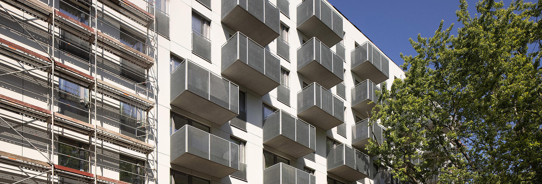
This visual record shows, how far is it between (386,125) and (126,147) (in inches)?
571

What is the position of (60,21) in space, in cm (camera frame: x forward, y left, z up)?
(1658, 709, 236)

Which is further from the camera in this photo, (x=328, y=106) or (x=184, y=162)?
(x=328, y=106)

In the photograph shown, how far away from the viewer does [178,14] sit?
854 inches

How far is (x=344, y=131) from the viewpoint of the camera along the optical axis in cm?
3019

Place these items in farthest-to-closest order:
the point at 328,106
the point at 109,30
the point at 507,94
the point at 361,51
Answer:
the point at 361,51
the point at 328,106
the point at 507,94
the point at 109,30

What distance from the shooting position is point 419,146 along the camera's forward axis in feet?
83.3

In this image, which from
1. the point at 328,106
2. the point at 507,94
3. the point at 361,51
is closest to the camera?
the point at 507,94

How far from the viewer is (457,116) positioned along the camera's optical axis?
1005 inches

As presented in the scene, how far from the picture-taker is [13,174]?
14438 mm

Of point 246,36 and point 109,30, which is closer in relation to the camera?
point 109,30

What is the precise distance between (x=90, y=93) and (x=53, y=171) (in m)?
3.51

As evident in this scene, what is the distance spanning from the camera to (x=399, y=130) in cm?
2573

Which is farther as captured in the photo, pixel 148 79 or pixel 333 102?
pixel 333 102

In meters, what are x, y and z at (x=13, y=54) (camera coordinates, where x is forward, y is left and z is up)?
(15.05, 7.86, 1.15)

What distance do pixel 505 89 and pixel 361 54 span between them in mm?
11915

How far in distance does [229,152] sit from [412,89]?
11733mm

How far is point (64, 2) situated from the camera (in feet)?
57.4

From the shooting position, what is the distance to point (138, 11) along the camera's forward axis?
1961 cm

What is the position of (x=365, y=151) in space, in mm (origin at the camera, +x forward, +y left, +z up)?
(31109, -5941, -3783)

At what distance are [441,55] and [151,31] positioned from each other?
15678 mm

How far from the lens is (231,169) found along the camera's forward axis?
65.5 ft

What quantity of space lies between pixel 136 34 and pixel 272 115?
24.8ft
